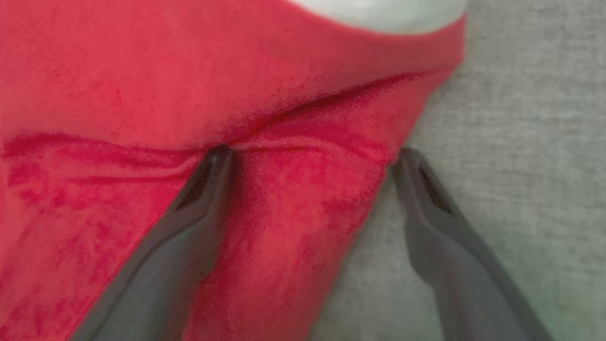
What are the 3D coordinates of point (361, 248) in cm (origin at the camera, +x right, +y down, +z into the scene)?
(1.4, 1.9, 10.2)

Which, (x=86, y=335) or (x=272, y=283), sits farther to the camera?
(x=272, y=283)

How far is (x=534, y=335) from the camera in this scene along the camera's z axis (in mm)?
62

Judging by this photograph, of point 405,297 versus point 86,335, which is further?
point 405,297

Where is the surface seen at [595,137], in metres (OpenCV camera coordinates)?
(0.065, -0.007, 0.086)

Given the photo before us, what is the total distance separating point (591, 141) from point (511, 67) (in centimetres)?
2.5

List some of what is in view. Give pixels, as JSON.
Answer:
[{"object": "garment", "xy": [81, 90]}]

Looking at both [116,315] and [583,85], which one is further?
[583,85]

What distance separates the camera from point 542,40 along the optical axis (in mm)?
95

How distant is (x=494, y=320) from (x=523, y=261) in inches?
1.17

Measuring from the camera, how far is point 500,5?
10.2 cm

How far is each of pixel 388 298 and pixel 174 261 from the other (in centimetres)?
5.1

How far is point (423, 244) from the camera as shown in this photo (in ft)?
0.266

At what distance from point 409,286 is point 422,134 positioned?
37mm

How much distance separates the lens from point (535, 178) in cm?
9.0

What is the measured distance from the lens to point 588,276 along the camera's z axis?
82 mm

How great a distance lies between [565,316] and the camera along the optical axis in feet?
0.271

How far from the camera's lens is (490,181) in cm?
9.3
